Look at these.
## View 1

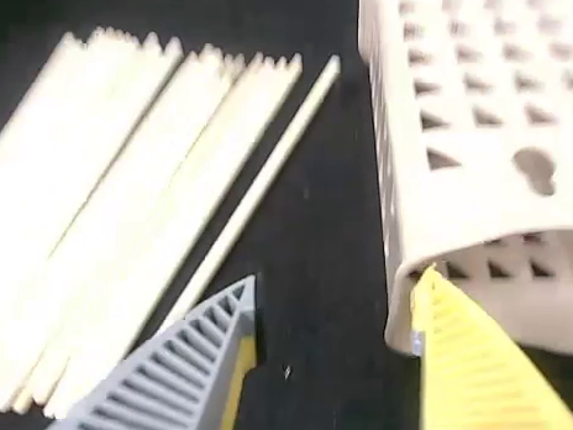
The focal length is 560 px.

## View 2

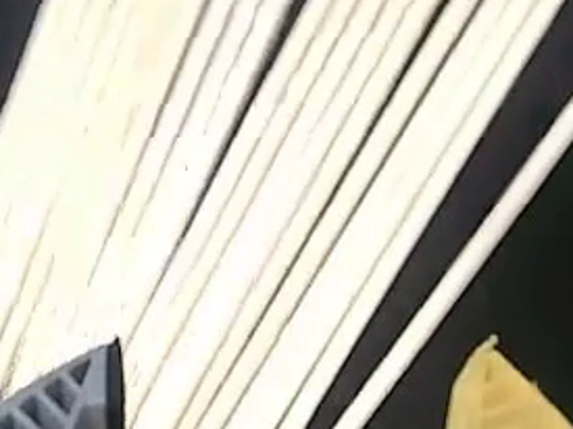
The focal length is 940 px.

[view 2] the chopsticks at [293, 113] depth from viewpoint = 25.2 centimetres.
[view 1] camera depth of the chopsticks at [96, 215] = 25.6 centimetres.
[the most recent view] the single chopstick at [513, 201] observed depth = 24.9 centimetres.
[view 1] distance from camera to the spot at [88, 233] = 25.1 centimetres.
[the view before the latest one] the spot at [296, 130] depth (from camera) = 27.5 centimetres.
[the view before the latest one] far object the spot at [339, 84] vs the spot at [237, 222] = The spot at [339, 84].
